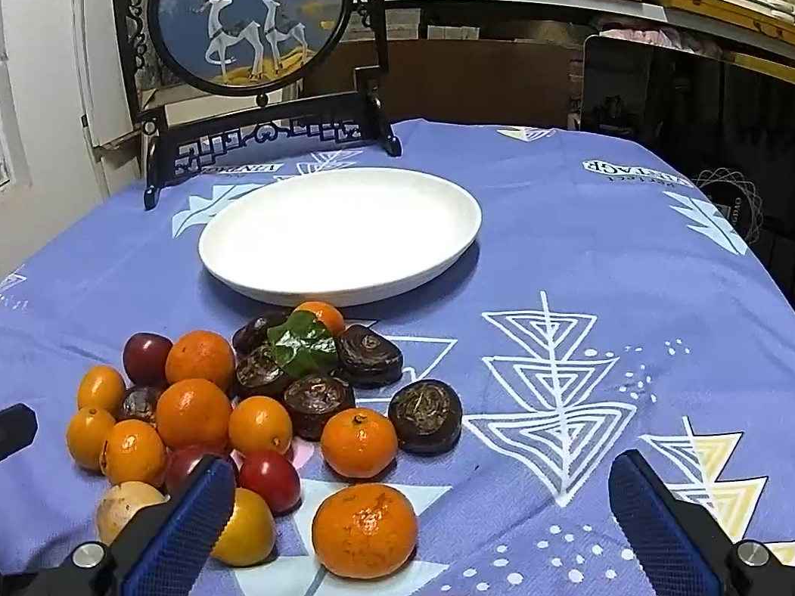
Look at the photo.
(1) How wide is the green leaf where the fingers would close on it? Tell me briefly.
Solution: The green leaf: about 0.037 meters.
(2) The white plate @ 343,234 is how far from the dark brown fruit @ 423,412? Answer in a sentence.
Solution: The distance is about 0.256 meters.
(3) Which object lies further away from the lens, the white plate or the green leaf? Answer in a sentence.
Solution: The white plate is deeper.
(4) what depth is the dark brown fruit @ 423,412 at
Tell me briefly.
Solution: 0.242 meters, roughly.
